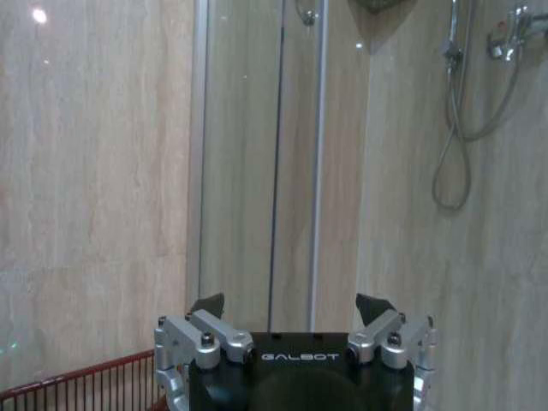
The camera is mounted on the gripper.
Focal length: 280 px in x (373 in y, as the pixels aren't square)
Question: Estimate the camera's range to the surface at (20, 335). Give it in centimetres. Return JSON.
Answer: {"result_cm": 63.8}

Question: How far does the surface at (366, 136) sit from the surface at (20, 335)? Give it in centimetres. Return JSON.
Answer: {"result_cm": 130.3}

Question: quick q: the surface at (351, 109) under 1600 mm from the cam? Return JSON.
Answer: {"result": true}

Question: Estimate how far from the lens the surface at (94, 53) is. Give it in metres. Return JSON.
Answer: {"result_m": 0.681}

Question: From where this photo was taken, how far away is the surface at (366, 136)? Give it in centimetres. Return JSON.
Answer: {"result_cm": 130.9}

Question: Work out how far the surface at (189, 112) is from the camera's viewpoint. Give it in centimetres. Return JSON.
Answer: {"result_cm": 82.5}

